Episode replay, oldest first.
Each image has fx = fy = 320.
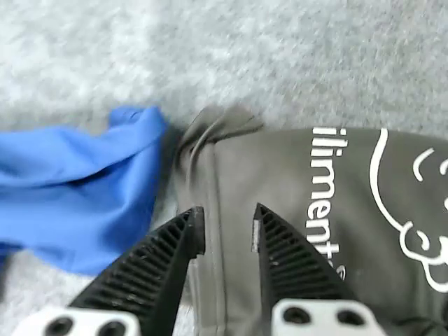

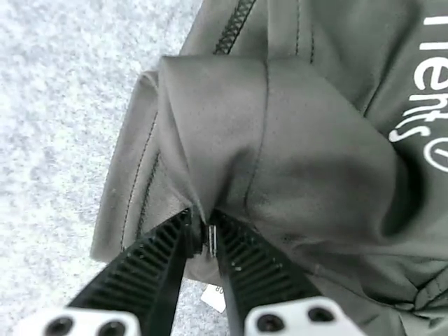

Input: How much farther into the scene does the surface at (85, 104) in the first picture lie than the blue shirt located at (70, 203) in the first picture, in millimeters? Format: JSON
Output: {"value_mm": 25}
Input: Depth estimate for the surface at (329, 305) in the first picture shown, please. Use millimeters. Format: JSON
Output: {"value_mm": 76}
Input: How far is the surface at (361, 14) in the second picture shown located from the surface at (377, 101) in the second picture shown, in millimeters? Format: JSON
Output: {"value_mm": 36}
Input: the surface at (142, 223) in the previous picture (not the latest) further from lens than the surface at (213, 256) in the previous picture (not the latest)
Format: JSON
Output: {"value": false}
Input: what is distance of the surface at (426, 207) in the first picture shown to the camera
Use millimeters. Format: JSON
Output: {"value_mm": 178}
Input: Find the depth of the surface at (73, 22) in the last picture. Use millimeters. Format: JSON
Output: {"value_mm": 128}
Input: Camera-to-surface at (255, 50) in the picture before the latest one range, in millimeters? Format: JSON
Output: {"value_mm": 167}
